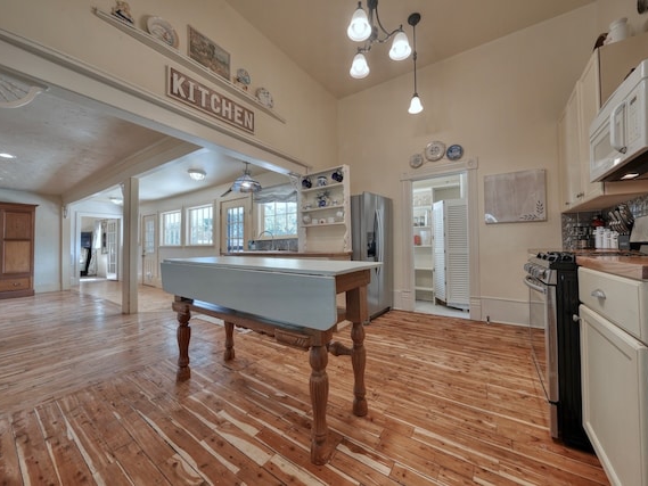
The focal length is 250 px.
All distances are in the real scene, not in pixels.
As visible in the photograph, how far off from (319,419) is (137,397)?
131 centimetres

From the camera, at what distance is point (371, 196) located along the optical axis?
10.7 feet

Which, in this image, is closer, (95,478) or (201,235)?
(95,478)

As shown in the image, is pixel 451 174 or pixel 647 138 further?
pixel 451 174

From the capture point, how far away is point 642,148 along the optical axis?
1088 mm

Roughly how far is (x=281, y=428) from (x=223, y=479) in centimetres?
35

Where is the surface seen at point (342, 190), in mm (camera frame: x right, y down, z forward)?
(267, -723, 3431)

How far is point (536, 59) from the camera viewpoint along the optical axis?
269cm

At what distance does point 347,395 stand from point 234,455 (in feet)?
2.36

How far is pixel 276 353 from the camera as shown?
2.29 m

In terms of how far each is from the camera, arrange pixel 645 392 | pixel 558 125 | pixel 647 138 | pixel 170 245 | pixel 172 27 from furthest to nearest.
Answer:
1. pixel 170 245
2. pixel 558 125
3. pixel 172 27
4. pixel 647 138
5. pixel 645 392

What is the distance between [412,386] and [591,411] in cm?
90

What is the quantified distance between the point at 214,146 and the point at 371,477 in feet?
8.72

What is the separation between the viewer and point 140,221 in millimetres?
7395

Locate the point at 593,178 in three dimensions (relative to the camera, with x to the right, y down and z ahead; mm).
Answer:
(1855, -445, 1621)

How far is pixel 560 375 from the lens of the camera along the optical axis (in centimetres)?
112

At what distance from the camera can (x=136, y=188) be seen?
399 cm

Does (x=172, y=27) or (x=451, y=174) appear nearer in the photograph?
(x=172, y=27)

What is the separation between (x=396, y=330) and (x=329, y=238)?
1553 mm

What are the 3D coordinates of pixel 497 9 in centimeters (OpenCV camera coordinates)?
(185, -248, 256)

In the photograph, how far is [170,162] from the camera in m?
3.36

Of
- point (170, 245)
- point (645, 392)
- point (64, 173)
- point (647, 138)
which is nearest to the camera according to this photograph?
point (645, 392)

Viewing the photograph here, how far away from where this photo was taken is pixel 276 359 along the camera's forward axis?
2180mm
